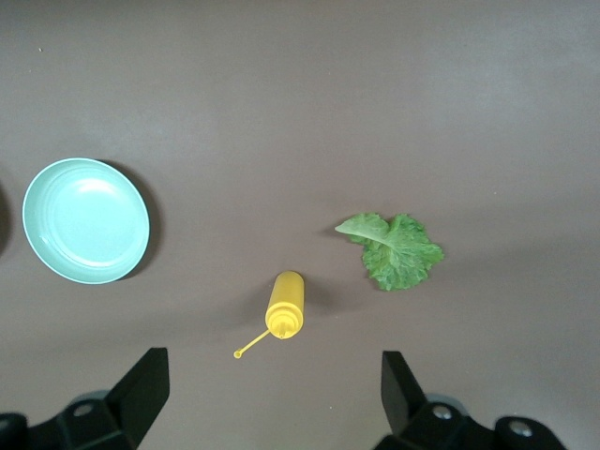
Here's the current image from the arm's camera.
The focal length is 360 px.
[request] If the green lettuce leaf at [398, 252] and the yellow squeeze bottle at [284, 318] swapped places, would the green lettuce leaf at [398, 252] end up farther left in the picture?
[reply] Yes.
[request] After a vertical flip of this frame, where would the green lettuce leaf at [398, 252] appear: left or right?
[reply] Right.
